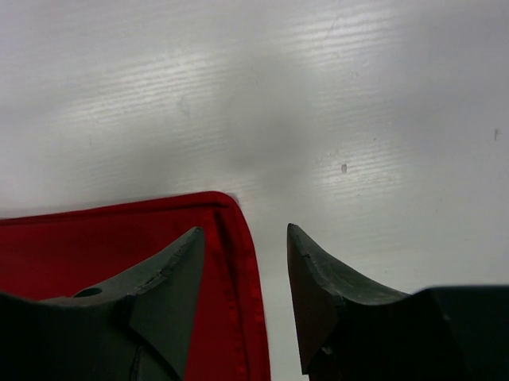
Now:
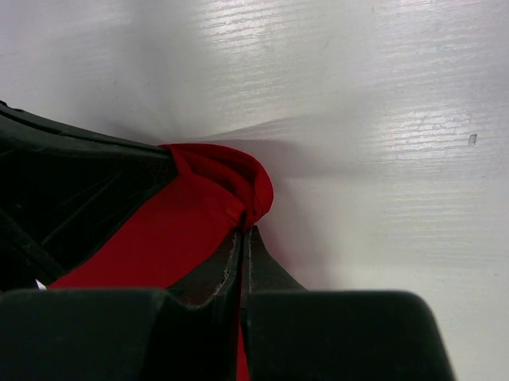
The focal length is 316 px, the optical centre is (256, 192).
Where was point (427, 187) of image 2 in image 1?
[321, 208]
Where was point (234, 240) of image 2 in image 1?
on the gripper
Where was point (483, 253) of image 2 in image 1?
[373, 256]
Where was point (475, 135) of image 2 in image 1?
[344, 165]
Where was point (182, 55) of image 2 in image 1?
[117, 120]
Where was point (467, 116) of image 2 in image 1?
[336, 152]
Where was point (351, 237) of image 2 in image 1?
[272, 256]
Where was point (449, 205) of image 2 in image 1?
[340, 220]
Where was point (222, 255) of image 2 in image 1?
on the gripper
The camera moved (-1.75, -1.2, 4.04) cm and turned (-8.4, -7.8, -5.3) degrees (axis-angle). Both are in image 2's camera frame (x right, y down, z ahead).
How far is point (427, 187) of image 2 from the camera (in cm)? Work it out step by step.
Match in image 1: (321, 208)
Lens distortion: small
With the camera's turn undone = (321, 208) rotated by (8.4, 7.8, 5.3) degrees = (368, 170)
Shift in x = 368 − 427 = -59 px
Pixels from centre = 368 − 256 = 112 px
Depth = (focal length × move right − pixels from centre × move ahead) / shift = (316 × (-1.75) − 112 × 4.04) / (-59) = (-553 − 452.48) / (-59) = -1005.48 / (-59) = 17.0 cm
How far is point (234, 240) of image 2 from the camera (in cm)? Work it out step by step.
Match in image 1: it moves with the camera, so can't triangulate
Estimated depth ≈ 12.0 cm
